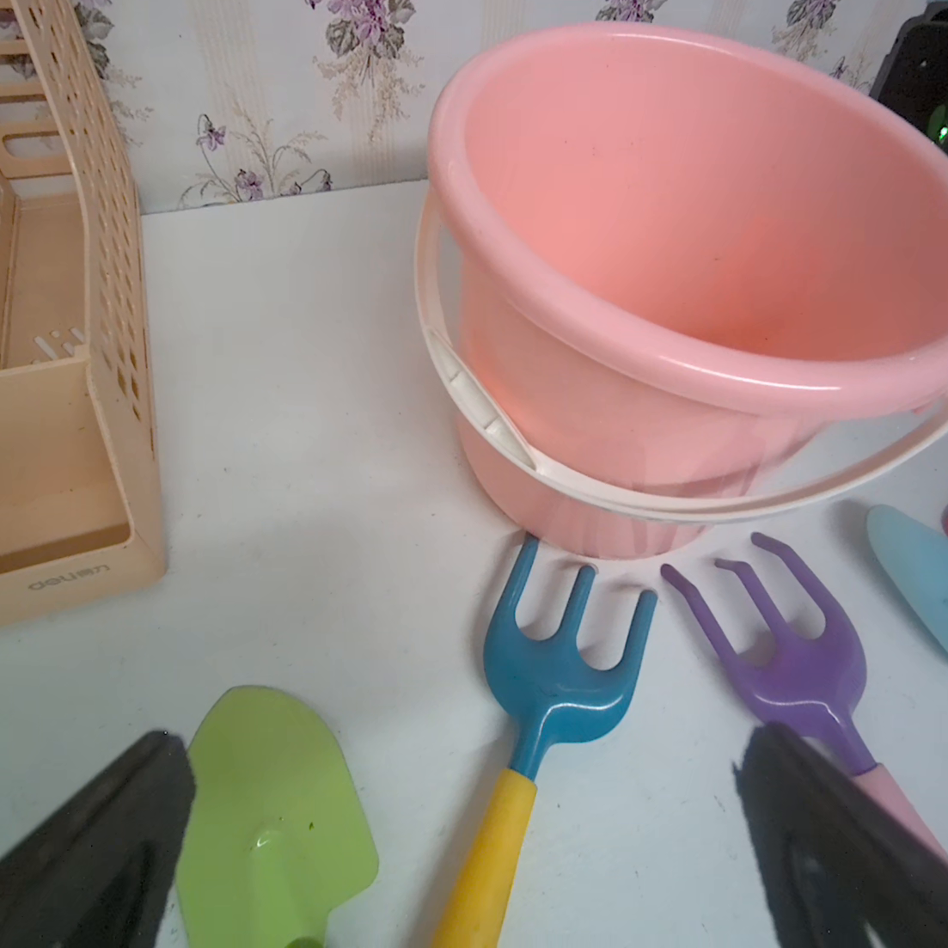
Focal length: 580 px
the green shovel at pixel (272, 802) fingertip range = 18.9cm
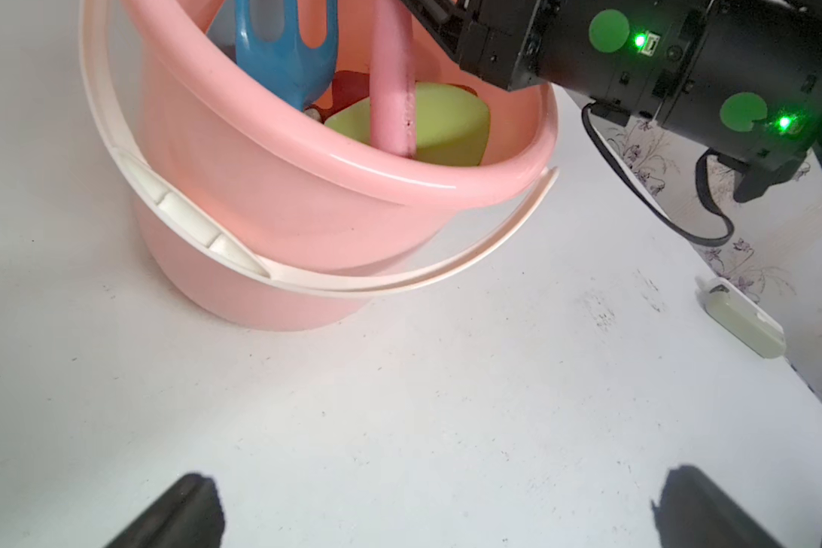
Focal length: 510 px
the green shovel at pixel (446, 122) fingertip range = 22.8cm
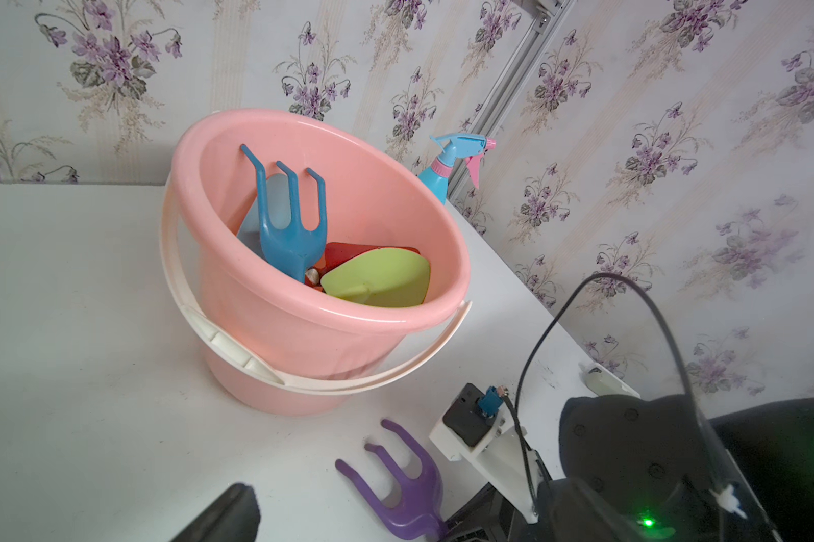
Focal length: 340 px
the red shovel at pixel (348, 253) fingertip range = 26.1cm
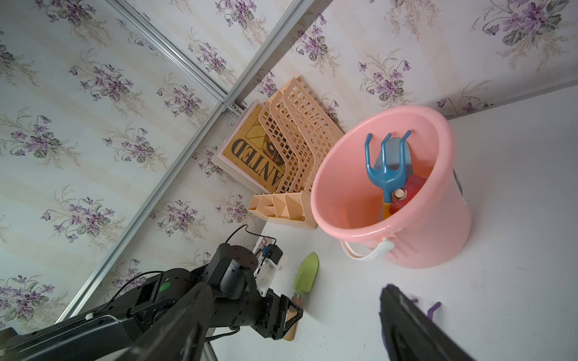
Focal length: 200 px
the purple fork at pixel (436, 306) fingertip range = 31.0cm
